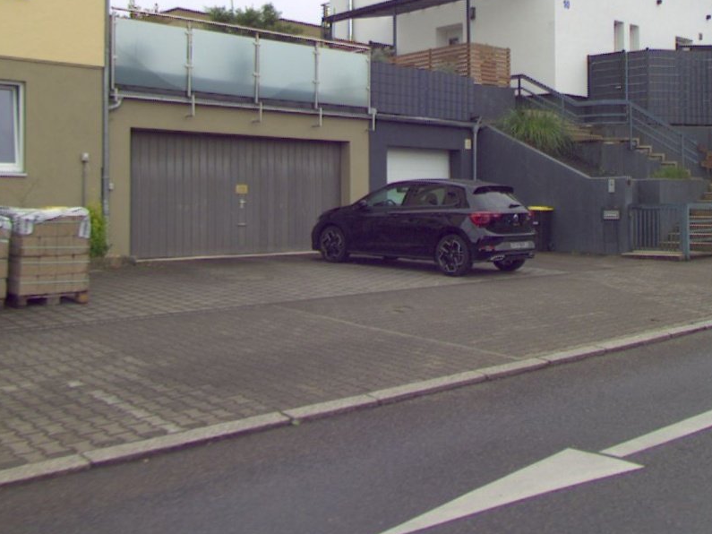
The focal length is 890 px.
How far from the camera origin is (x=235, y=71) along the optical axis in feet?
51.8

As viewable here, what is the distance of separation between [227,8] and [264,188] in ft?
35.5

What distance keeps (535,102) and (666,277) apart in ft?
24.5

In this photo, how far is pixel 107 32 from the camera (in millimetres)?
14066

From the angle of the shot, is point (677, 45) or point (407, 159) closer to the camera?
point (407, 159)

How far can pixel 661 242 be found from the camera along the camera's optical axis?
743 inches

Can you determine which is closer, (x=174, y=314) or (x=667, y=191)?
(x=174, y=314)

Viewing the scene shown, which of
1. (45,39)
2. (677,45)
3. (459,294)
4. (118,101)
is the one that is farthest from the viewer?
(677,45)

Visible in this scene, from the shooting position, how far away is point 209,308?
9.71 meters

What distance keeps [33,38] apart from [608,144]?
12731 millimetres

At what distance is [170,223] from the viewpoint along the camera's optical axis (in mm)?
15451

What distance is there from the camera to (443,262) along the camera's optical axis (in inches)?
541

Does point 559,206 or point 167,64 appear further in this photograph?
point 559,206

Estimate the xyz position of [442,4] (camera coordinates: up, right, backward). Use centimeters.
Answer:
(721, 249, -2485)

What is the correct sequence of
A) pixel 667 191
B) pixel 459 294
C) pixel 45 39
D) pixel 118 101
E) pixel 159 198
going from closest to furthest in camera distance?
1. pixel 459 294
2. pixel 45 39
3. pixel 118 101
4. pixel 159 198
5. pixel 667 191

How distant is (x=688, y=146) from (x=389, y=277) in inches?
475

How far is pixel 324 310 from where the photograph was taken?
987 centimetres

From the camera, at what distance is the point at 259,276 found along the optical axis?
12560 mm

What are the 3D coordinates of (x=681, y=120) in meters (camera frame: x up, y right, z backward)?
(3.56, 8.20, -22.28)

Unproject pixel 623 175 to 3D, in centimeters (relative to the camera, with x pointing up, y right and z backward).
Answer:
(178, 538, -1790)

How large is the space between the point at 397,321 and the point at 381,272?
420 cm

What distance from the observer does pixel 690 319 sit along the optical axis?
9716 mm

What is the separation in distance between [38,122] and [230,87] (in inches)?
144
